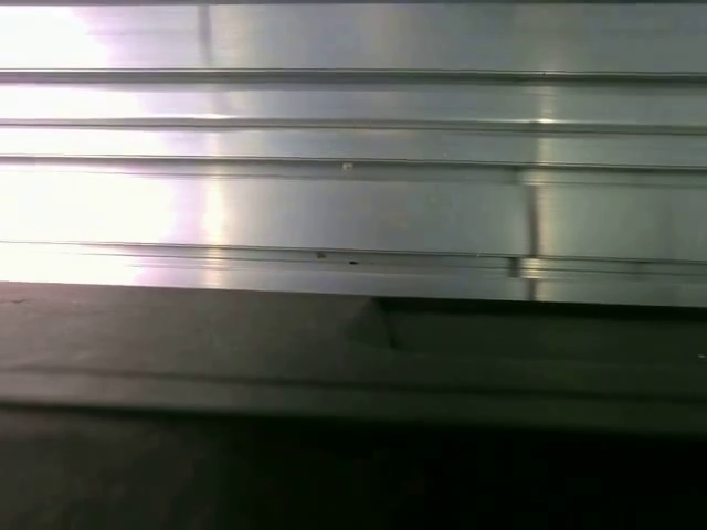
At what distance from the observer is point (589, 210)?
20.4cm

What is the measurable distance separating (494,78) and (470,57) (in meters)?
0.014

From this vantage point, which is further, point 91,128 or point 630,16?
point 91,128

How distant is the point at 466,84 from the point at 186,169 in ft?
0.444

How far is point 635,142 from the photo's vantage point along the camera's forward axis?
7.56 inches

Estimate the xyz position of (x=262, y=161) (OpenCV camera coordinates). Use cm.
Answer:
(-4.3, -5.1, 20.6)

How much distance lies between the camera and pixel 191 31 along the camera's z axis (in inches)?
7.78

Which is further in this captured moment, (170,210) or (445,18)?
(170,210)

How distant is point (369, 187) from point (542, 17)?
10.5cm

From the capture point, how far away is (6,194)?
21.5cm

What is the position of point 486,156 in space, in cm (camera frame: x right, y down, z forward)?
(5.9, -5.1, 19.6)

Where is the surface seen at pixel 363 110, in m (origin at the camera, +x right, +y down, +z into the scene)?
(0.005, -0.071, 0.197)

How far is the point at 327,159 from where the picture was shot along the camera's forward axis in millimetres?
201

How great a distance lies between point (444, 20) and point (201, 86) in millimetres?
113

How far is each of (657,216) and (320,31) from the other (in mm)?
176

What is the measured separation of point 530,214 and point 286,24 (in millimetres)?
141

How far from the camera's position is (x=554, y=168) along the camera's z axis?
0.200 m

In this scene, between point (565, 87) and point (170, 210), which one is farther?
point (170, 210)

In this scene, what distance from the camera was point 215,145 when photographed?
204 mm

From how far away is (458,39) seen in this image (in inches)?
7.53

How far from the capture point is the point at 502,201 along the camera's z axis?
205mm
